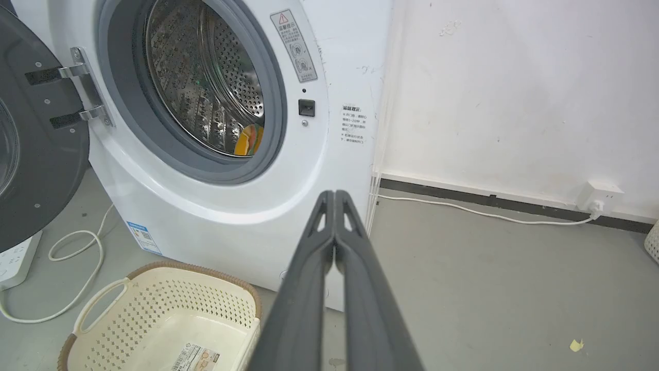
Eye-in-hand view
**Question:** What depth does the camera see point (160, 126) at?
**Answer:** 19.6 inches

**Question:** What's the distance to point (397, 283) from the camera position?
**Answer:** 25.9 inches

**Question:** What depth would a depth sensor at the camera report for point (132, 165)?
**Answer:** 20.3 inches

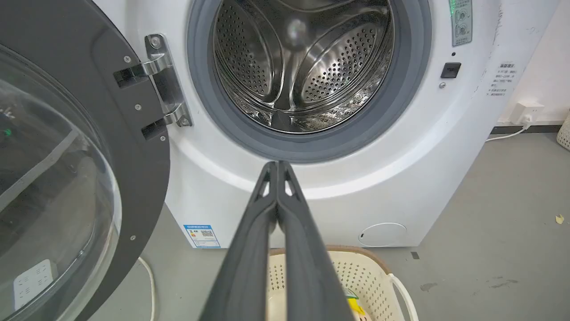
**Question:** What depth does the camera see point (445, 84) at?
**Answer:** 12.3 inches

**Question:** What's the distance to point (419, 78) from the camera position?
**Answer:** 12.2 inches

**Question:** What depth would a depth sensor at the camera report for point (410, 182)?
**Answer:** 16.2 inches

